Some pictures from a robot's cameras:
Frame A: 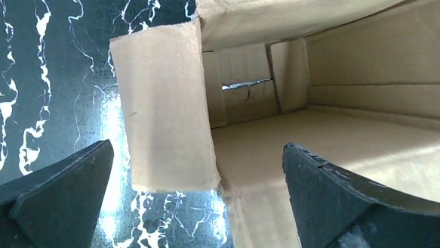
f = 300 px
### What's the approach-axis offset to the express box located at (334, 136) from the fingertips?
5.4 centimetres along the approach axis.

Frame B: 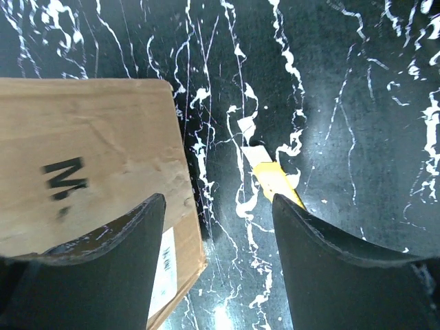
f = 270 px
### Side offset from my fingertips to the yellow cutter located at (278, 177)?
Around 5.0 centimetres right.

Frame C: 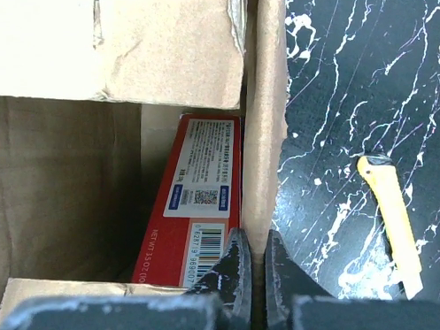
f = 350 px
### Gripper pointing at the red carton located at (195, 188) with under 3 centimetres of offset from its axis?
No

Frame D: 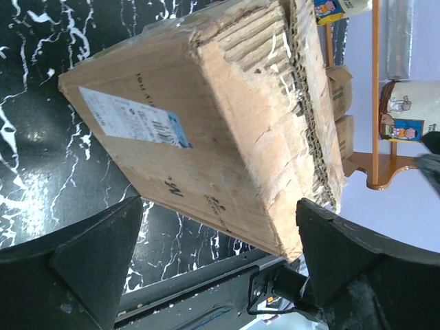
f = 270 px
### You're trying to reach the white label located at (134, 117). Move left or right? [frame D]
That's left.

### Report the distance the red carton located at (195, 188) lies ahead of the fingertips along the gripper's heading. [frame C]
I'd say 5.6 centimetres.

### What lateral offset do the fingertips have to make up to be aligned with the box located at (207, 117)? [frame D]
Maybe 0.5 centimetres left.

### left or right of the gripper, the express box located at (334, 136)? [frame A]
Confirmed: right.

